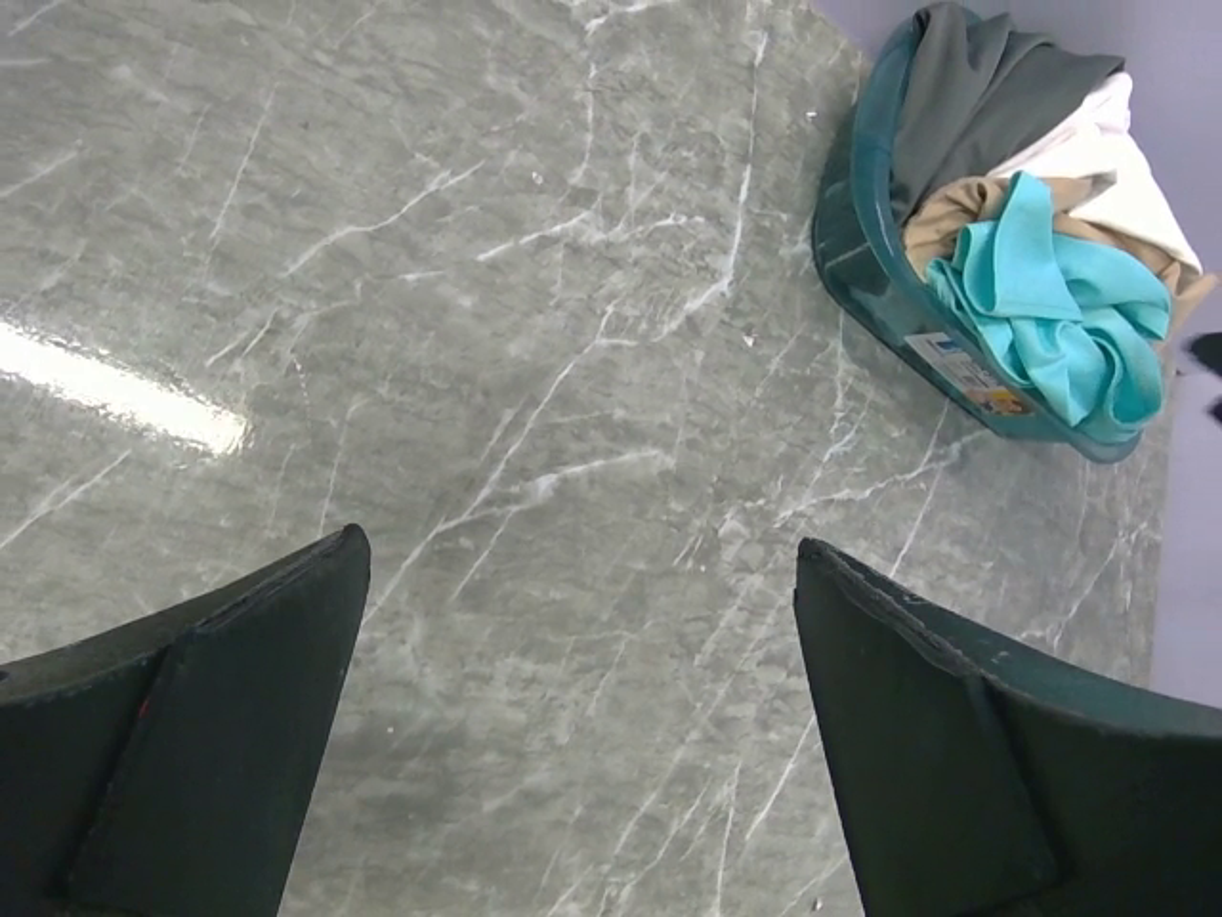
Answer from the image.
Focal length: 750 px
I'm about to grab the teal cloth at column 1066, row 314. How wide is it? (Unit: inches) 4.7 in
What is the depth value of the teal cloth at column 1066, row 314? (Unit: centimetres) 47.0 cm
